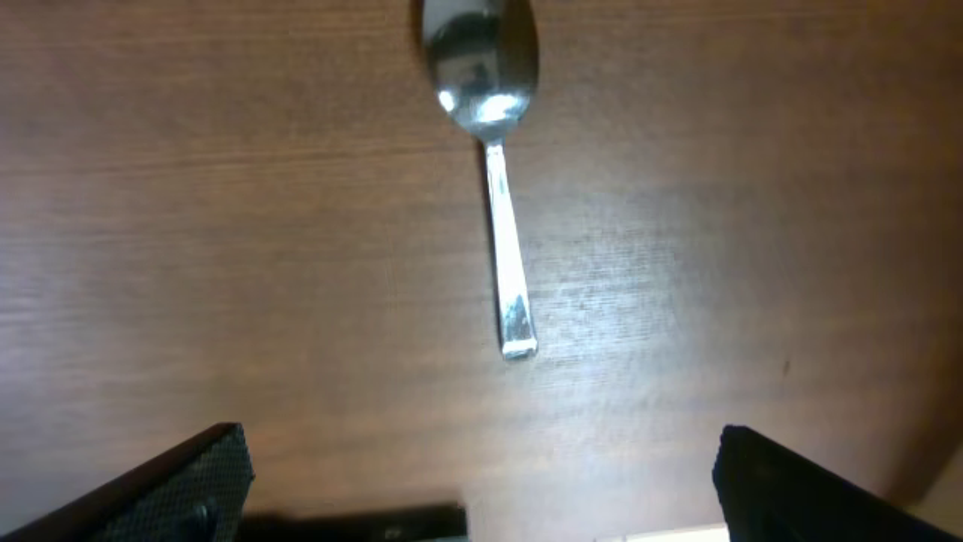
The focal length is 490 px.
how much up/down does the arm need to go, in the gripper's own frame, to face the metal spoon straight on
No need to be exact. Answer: About 7 cm up.
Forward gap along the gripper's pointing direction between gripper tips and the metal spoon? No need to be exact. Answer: Still 12 cm.
